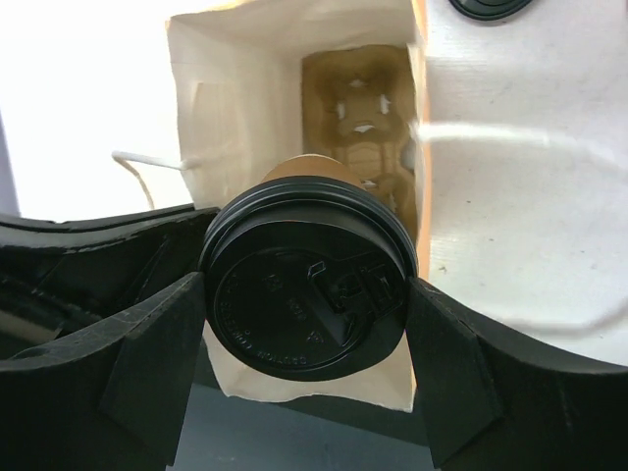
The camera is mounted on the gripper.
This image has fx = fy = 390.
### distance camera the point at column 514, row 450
2.8 in.

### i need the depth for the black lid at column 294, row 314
5.4 in.

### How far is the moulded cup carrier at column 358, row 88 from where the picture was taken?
15.3 in.

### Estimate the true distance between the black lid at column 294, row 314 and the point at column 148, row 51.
19.1 in.

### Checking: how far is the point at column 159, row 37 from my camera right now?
19.0 in.

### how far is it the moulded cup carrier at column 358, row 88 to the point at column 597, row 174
9.7 in.

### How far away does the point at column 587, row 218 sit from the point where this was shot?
15.1 in.

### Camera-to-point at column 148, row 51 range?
19.4 in.

